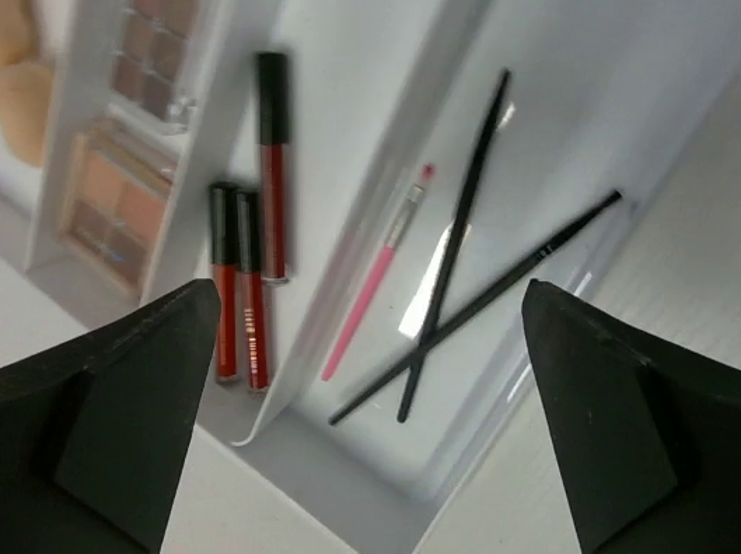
Moving straight along its axis, the tool tip reaches the level of the pink brush at pixel x=398, y=228 after 0.07 meters.
With respect to the fingers, the pink brush at pixel x=398, y=228 is located on the right.
